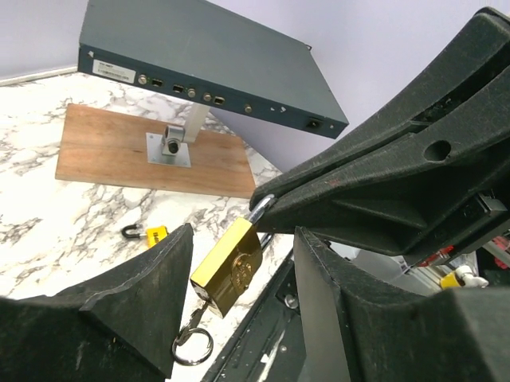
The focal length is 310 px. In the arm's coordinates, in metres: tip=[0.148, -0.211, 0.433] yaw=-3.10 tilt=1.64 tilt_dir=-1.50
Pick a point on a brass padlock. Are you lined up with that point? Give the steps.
Brass padlock: at (225, 272)
Spot straight below the gripper: (243, 234)
Offset right in the picture ≈ -0.009 m
Offset up in the picture ≈ -0.026 m
Picture right, in the arm's axes = (cos(yaw), sin(yaw)) = (cos(-3.10), sin(-3.10)) = (-0.999, -0.042)
Picture up, in the arm's axes = (-sin(yaw), cos(yaw)) = (0.042, -0.999)
Move = offset right × picture right + offset up × picture up = -0.009 × (-0.999, -0.042) + (-0.026) × (0.042, -0.999) = (0.008, 0.026) m
Goal = tip + move = (0.148, -0.211) + (0.008, 0.026) = (0.156, -0.185) m
Length of the move = √(0.008² + 0.026²) = 0.027 m
Lined up (within 0.02 m)? 0.027 ≥ 0.02, so no
